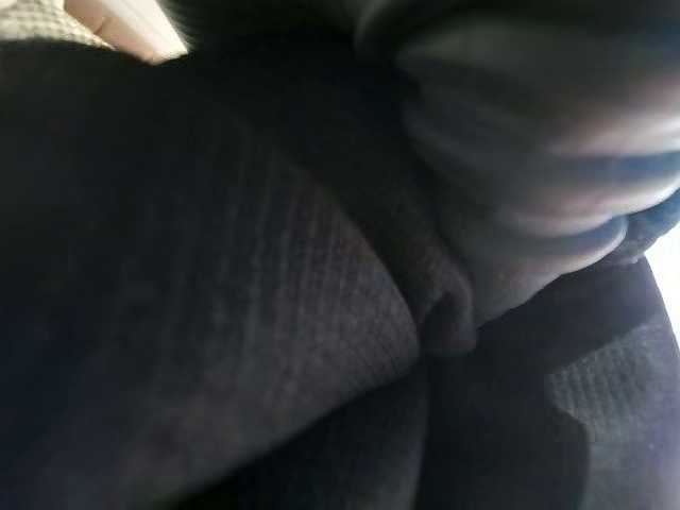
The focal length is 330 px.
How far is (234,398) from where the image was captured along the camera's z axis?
0.216ft

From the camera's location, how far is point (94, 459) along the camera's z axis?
4.4 cm

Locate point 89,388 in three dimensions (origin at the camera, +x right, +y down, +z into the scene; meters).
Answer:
(-0.036, 0.016, 0.046)

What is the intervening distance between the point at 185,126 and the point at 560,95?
0.06 m

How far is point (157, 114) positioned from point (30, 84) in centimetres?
2.5

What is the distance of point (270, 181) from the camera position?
62 mm

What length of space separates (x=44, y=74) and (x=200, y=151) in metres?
0.03

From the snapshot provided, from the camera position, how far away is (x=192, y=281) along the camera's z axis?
0.177 ft

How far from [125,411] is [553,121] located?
7.2 cm

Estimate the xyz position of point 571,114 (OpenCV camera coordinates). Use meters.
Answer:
(0.029, -0.021, 0.043)

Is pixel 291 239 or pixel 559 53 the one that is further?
pixel 291 239

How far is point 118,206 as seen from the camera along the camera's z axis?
0.05m

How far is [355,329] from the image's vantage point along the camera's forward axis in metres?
0.05

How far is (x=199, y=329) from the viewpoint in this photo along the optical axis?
0.07 metres

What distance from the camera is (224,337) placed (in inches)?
3.03

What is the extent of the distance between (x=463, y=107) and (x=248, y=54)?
3.8 centimetres

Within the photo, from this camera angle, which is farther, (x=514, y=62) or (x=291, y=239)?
(x=291, y=239)

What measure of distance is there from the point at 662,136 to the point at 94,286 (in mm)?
84

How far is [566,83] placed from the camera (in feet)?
0.13

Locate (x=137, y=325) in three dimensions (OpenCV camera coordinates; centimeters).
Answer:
(-3.2, 0.8, 5.1)

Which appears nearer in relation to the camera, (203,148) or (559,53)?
(559,53)
